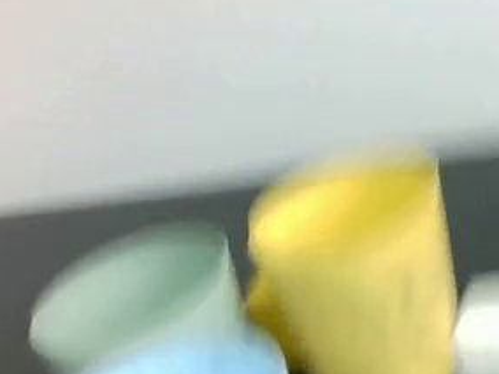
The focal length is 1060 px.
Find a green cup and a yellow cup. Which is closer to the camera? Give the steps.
Green cup: at (157, 283), depth ≈ 43.7 cm
Yellow cup: at (387, 262), depth ≈ 37.6 cm
Comparison: 37.6 < 43.7
Answer: yellow cup
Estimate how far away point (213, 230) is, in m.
0.625
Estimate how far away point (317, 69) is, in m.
0.645
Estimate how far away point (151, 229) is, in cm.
65.7
